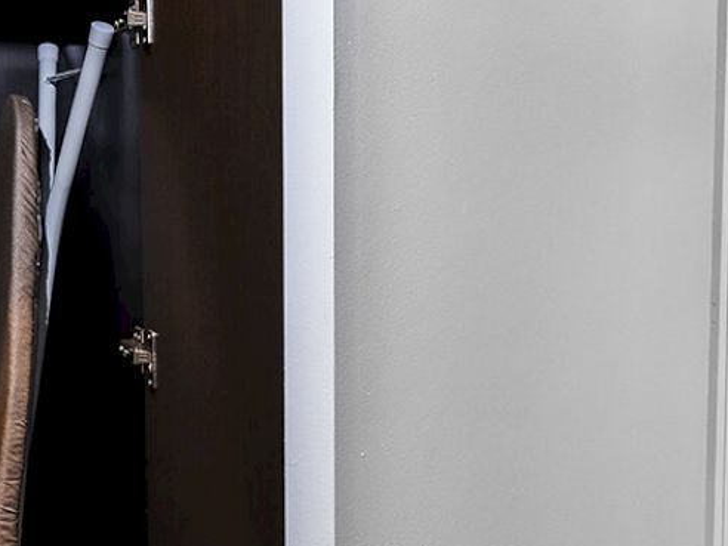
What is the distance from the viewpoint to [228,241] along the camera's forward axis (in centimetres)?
100

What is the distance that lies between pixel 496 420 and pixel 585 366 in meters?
0.11

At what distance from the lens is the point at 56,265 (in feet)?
5.55

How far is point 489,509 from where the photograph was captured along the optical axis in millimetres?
777

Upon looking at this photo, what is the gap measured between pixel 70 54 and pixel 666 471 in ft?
3.82

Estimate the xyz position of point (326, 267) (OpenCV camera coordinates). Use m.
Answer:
(-0.02, 0.00, 0.67)

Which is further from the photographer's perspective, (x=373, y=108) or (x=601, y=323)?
(x=601, y=323)

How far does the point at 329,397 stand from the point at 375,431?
0.04 meters

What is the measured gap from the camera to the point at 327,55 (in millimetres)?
655

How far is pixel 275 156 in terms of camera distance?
34.7 inches

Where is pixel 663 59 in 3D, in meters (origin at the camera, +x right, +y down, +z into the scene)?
(0.26, -0.18, 0.90)

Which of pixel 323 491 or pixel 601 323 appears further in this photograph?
pixel 601 323

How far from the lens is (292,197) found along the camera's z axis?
70 centimetres

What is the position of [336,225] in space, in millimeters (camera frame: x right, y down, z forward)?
(-17, -30, 663)

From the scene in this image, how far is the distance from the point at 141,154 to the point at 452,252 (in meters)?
0.71

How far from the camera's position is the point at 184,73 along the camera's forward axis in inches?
44.9

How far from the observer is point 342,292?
671mm

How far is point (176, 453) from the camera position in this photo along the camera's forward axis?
1250mm

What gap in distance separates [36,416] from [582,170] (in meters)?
1.22

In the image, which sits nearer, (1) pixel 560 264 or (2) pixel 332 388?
(2) pixel 332 388

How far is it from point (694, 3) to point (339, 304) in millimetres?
483
